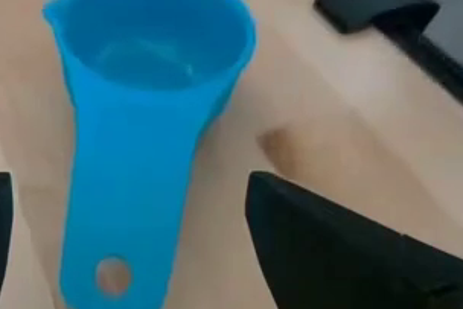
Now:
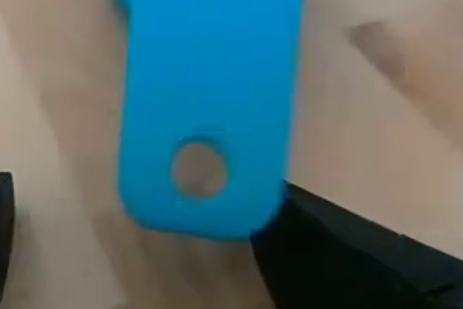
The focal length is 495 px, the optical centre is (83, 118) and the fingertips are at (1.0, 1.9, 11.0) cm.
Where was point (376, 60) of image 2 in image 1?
[277, 163]
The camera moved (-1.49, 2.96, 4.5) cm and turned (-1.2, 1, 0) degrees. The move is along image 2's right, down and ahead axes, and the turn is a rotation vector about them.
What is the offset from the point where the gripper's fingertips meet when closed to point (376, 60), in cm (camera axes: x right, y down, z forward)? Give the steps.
Same point in image 1: (277, 163)
Lens distortion: small
Corrected for the turn = (277, 163) rotated by (1.2, -1, 0) degrees = (267, 152)
Shift in x = 267 - 376 = -109 px
Pixels from centre = 267 - 83 = 184 px
Depth = (focal length × move right - pixels from centre × move ahead) / shift = (495 × (-1.49) - 184 × 4.5) / (-109) = (-737.55 - 828) / (-109) = -1565.55 / (-109) = 14.4 cm
Right of the camera = (x - centre x) × depth / focal length = (376 - 83) × 14.4 / 495 = 8.5 cm
Down from the camera = (y - centre y) × depth / focal length = (60 - 118) × 14.4 / 495 = -1.7 cm
Offset = (right, down, depth) - fingertips = (8.5, -1.7, 14.4) - (1.0, 1.9, 11.0) = (7.5, -3.6, 3.4) cm
Between the fingers? no
